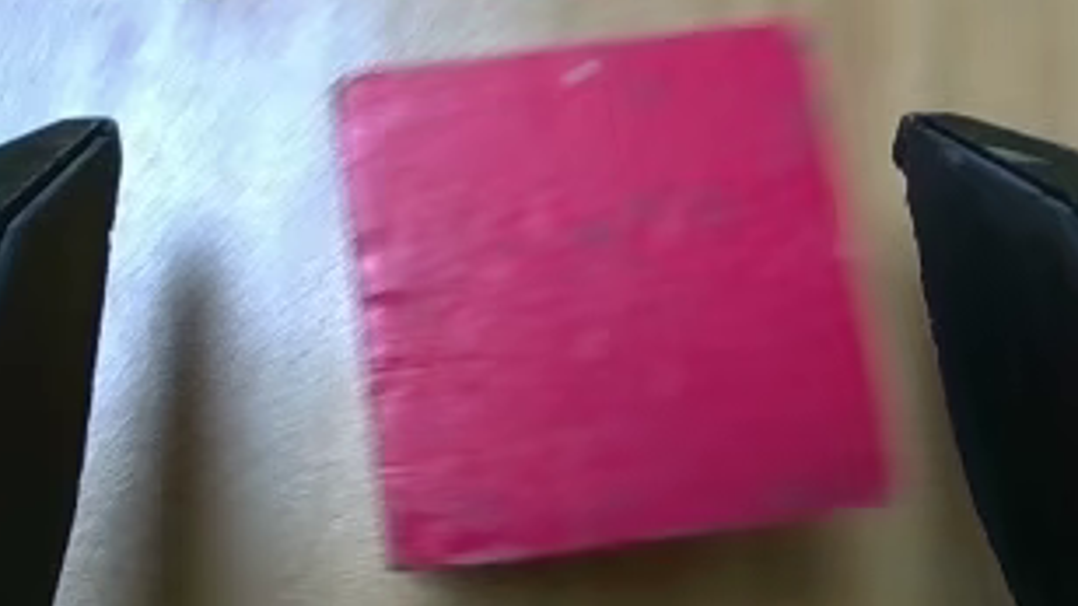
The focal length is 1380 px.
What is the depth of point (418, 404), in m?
0.102
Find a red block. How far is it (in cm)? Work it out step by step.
Pixel: (617, 292)
Endpoints: (582, 42), (643, 539)
Size in pixels = sqrt((643 - 582)^2 + (539 - 42)^2) = 501 px
Physical size: about 3.8 cm
Depth = focal length * physical size / size in pixels = 1380 * 3.8 / 501 = 10.5 cm
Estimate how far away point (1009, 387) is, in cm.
10.2
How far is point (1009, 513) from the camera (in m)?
0.102
